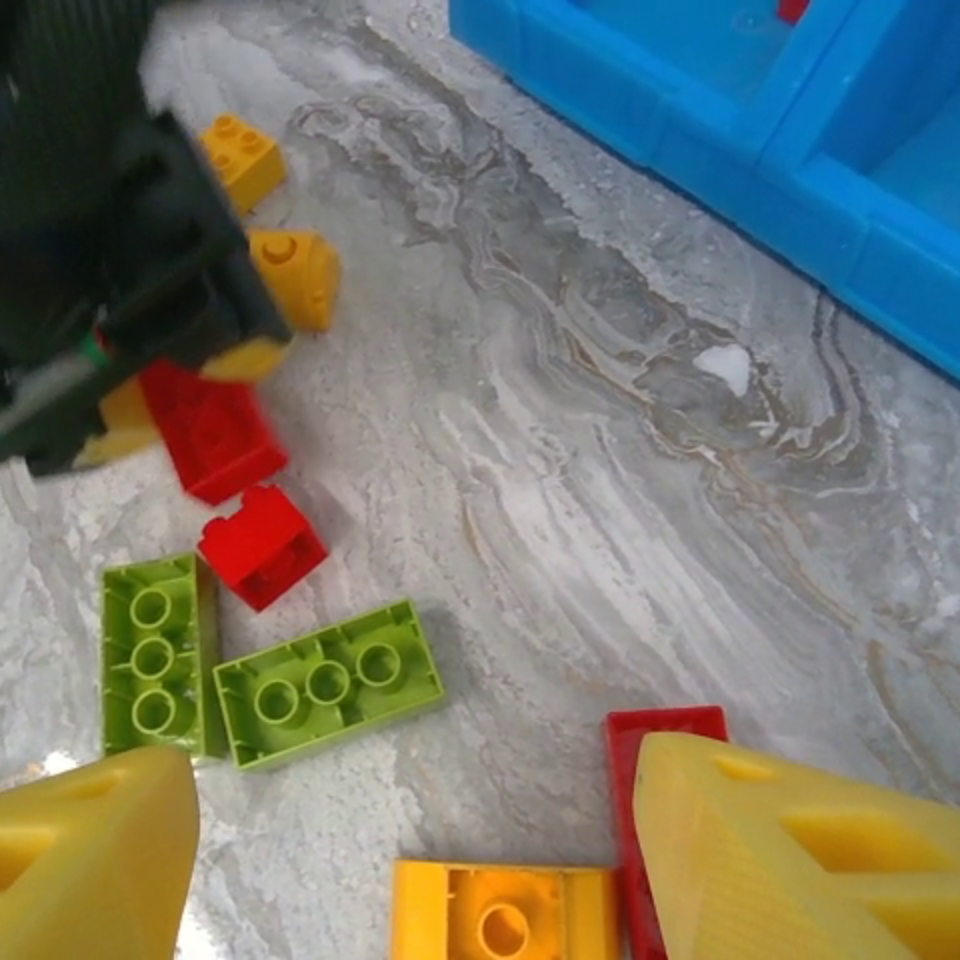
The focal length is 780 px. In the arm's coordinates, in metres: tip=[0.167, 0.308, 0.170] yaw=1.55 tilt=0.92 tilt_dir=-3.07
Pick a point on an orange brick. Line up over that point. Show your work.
Orange brick: pixel (505, 917)
Where the gripper would land: (474, 834)
Error right in the image ≈ 0.007 m
Error up in the image ≈ -0.021 m
Image right, in the arm's axes = (cos(yaw), sin(yaw)) = (cos(1.55), sin(1.55)) = (0.021, 1.000)
Image up, in the arm's axes = (-sin(yaw), cos(yaw)) = (-1.000, 0.021)
Move = error right × image right + error up × image up = 0.007 × (0.021, 1.000) + (-0.021) × (-1.000, 0.021) = (0.021, 0.007) m
New position = tip + move = (0.167, 0.308) + (0.021, 0.007) = (0.188, 0.315) m
Length of the move = √(0.021² + 0.007²) = 0.022 m
Lined up already (within 0.02 m)? 0.022 ≥ 0.02, so no
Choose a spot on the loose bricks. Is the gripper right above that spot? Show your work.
Loose bricks: pixel (329, 685)
Where the gripper would land: (474, 834)
Error right in the image ≈ -0.041 m
Error up in the image ≈ 0.042 m
Image right, in the arm's axes = (cos(yaw), sin(yaw)) = (cos(1.55), sin(1.55)) = (0.021, 1.000)
Image up, in the arm's axes = (-sin(yaw), cos(yaw)) = (-1.000, 0.021)
Move = error right × image right + error up × image up = -0.041 × (0.021, 1.000) + 0.042 × (-1.000, 0.021) = (-0.043, -0.040) m
New position = tip + move = (0.167, 0.308) + (-0.043, -0.040) = (0.124, 0.268) m
Length of the move = √((-0.043)² + (-0.040)²) = 0.059 m
Lined up (within 0.02 m)? 0.059 ≥ 0.02, so no
